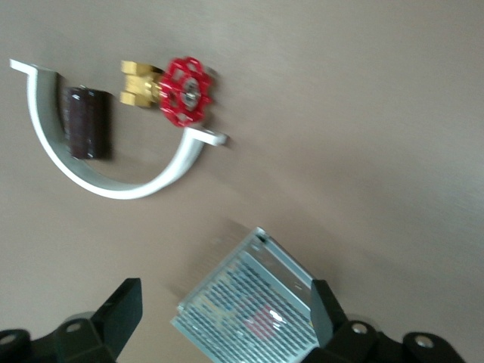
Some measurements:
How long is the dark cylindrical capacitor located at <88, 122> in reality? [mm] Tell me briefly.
The estimate for the length of the dark cylindrical capacitor located at <88, 122> is 62 mm.

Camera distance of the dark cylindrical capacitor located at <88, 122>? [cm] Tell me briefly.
The z-distance from the camera to the dark cylindrical capacitor located at <88, 122> is 25.5 cm.

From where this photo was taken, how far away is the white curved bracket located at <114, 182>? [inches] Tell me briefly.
From the lens, the white curved bracket located at <114, 182> is about 11.2 in away.

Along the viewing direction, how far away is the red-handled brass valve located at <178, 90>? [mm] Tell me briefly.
The red-handled brass valve located at <178, 90> has a depth from the camera of 206 mm.

